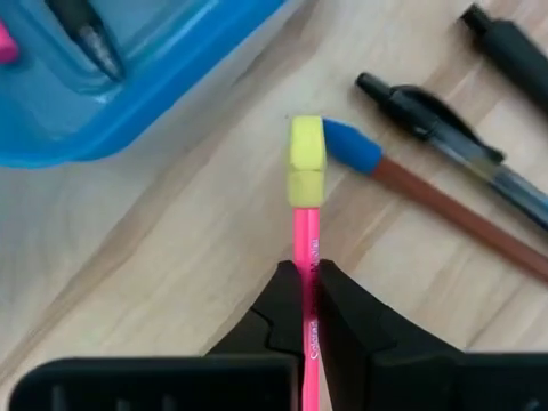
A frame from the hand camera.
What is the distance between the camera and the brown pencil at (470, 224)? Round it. Roughly 12 cm
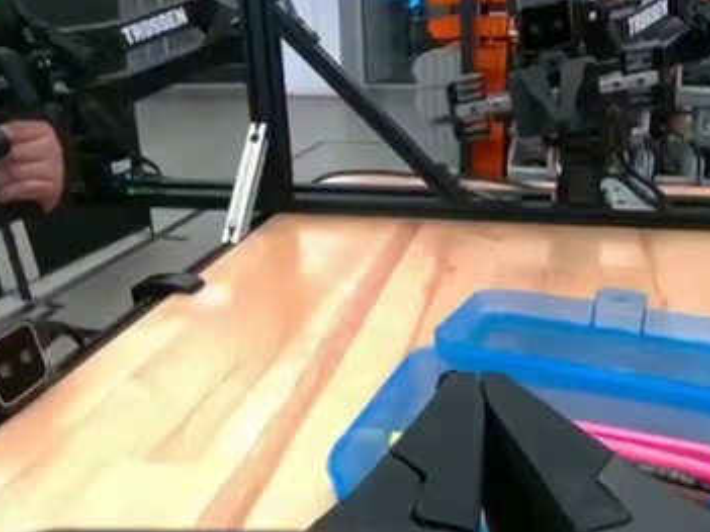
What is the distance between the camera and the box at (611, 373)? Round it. Roughly 37 cm
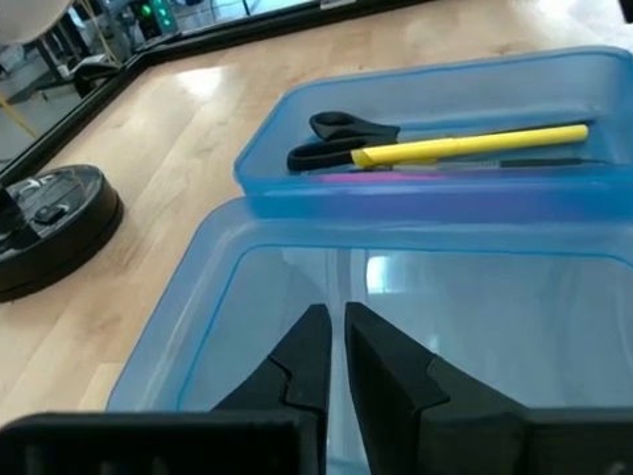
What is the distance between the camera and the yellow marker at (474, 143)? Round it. Roughly 28 cm
